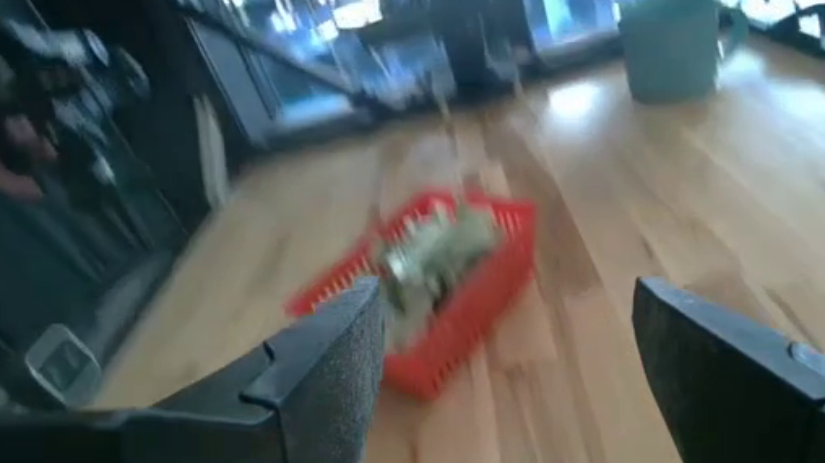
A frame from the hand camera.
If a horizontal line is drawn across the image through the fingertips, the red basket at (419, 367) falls below it.
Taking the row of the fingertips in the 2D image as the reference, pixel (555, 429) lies below it.
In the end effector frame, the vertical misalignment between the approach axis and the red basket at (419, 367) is 130 millimeters down.
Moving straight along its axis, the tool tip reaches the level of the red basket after 147 millimeters.
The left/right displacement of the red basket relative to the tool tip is 36 millimeters left.
